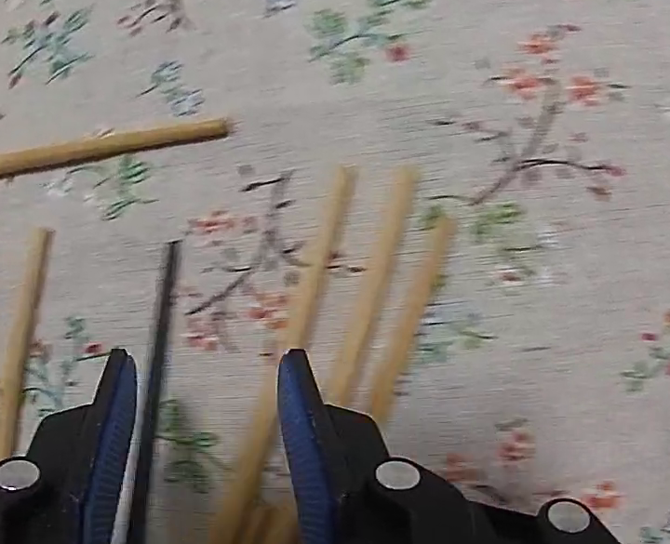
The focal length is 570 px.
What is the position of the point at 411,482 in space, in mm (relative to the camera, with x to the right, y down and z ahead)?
(13, 34, 88)

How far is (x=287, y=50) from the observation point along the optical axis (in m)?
0.165

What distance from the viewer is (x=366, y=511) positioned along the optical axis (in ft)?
0.273

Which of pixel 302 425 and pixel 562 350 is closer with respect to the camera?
pixel 302 425

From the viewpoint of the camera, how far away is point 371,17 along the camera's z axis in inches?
6.46

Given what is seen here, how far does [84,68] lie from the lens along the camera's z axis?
173 millimetres

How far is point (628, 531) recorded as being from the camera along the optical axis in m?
0.133

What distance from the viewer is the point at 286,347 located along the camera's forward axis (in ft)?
0.499

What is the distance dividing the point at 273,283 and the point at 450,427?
62 millimetres

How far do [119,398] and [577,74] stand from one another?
0.151 meters

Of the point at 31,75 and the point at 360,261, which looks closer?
the point at 360,261

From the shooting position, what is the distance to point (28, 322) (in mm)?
161

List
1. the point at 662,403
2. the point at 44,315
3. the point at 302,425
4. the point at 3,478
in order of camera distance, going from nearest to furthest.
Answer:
1. the point at 3,478
2. the point at 302,425
3. the point at 662,403
4. the point at 44,315

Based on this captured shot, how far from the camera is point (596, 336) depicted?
143mm

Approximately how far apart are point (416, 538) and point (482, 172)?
10.4cm

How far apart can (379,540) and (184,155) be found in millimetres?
124

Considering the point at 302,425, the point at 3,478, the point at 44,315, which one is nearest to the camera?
the point at 3,478

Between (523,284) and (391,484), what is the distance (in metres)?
0.079

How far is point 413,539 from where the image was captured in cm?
7.6

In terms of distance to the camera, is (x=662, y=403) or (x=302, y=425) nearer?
(x=302, y=425)

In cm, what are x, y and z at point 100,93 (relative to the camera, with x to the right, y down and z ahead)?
(-7.6, -5.9, 17.0)

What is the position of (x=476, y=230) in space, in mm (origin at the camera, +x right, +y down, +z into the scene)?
(38, -11, 151)

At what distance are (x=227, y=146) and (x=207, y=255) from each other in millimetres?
33
